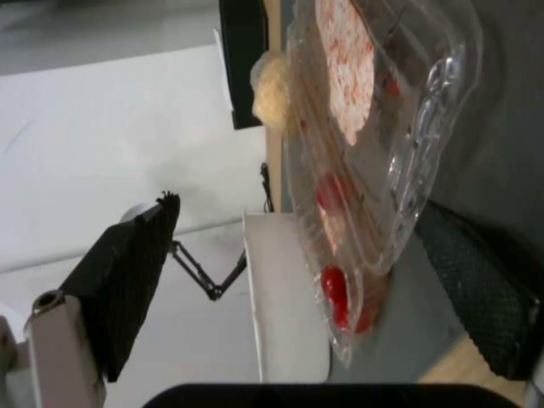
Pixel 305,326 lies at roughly 323 mm from the camera.
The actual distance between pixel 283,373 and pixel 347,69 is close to 255 mm.
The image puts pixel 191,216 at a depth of 1063 mm.
